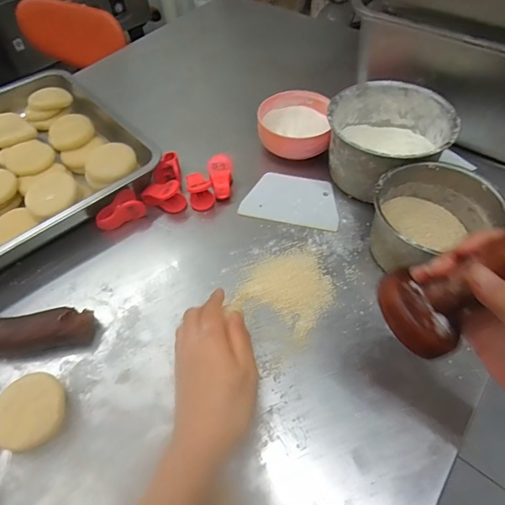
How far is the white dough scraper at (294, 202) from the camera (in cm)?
51.1
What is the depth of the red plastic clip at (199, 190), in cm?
50.6
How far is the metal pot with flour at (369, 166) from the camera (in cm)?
50.5
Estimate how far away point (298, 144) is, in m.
0.538
